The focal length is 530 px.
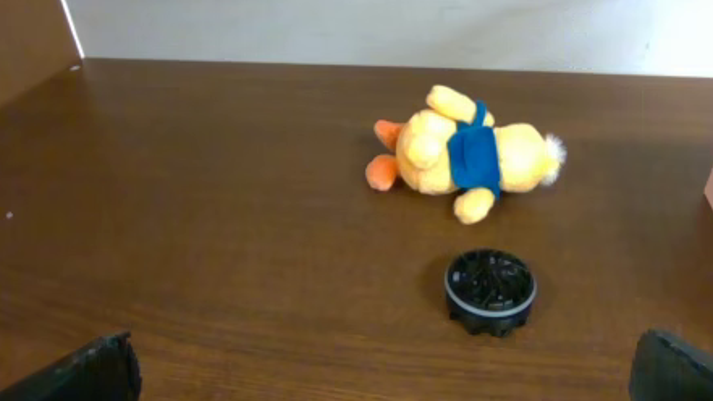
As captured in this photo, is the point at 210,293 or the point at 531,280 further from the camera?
the point at 210,293

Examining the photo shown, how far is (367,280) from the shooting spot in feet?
1.12

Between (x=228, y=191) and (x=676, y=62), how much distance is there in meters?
0.48

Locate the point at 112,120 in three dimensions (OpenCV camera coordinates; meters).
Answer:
(-0.252, -0.084, 0.555)

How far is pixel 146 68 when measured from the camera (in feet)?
2.19

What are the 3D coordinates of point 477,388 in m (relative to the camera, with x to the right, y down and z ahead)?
(0.063, 0.097, 0.273)

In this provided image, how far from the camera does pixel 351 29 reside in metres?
0.60

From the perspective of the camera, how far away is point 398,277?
1.123 feet

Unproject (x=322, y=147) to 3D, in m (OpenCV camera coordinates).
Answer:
(-0.030, -0.048, 0.481)

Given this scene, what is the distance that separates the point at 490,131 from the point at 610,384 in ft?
0.59

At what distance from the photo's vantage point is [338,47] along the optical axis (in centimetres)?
62.3

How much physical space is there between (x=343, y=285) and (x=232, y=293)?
0.07 metres

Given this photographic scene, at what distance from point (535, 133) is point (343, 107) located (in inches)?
8.80

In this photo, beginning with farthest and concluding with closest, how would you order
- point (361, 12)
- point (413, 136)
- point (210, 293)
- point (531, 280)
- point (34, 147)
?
point (361, 12) → point (34, 147) → point (413, 136) → point (210, 293) → point (531, 280)

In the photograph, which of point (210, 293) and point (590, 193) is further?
point (590, 193)

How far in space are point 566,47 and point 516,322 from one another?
382 mm

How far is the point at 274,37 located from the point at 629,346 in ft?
1.69

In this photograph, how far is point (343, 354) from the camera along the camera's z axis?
0.977 ft

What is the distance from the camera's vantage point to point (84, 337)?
325mm

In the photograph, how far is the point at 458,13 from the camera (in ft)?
1.85

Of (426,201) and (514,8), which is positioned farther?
(514,8)

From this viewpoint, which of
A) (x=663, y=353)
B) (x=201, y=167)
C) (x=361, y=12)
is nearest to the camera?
(x=663, y=353)

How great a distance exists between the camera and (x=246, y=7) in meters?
0.62
